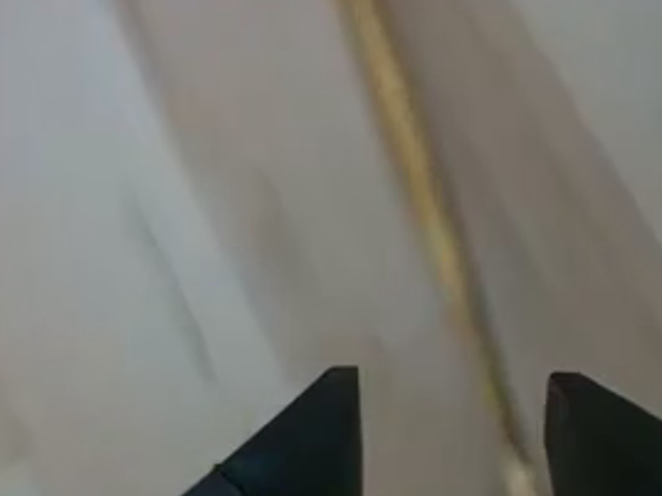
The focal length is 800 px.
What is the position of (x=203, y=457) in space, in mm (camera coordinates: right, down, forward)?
(-22, 37, 142)

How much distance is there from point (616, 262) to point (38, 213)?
108 millimetres

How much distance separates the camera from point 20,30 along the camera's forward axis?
0.502ft

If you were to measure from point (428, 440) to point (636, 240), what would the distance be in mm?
56

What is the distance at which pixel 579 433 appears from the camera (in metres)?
0.089

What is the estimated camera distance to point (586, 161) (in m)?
0.155

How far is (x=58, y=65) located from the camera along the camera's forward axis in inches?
5.99

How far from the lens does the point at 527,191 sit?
15.3cm

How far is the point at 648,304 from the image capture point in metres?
0.150

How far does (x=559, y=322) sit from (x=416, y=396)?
0.031 m

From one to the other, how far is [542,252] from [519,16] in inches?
1.90

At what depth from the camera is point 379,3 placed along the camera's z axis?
0.517ft

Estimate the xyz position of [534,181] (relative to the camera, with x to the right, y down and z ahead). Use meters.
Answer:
(0.040, -0.013, 0.153)

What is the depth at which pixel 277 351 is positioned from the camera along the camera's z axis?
0.145m

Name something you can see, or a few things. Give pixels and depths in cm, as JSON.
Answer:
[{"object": "gold fork", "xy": [403, 136], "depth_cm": 15.3}]
